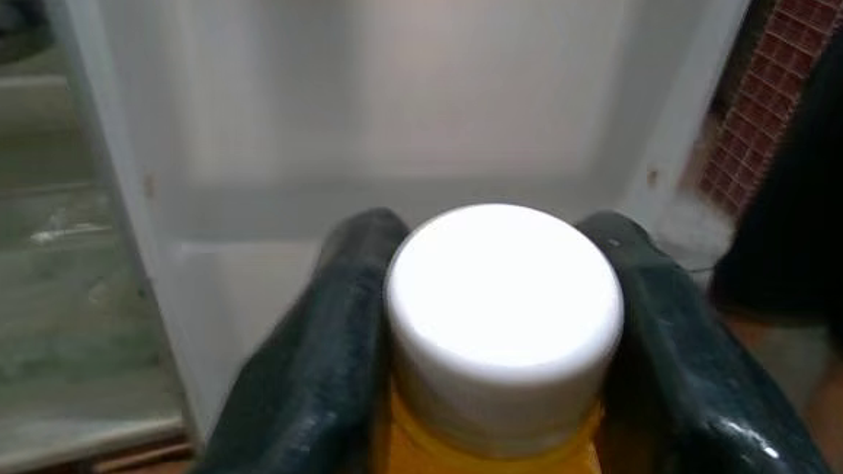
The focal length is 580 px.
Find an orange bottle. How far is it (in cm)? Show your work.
Location: (503, 301)
Endpoints: (394, 380), (601, 380)
Size in the image = 601 - 394 = 207 px
Actual size ≈ 2.4 cm
Distance = focal length * actual size / size in the image = 580 * 2.4 / 207 = 6.7 cm
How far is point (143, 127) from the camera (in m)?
0.35
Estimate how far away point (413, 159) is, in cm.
43.0
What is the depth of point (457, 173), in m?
0.44
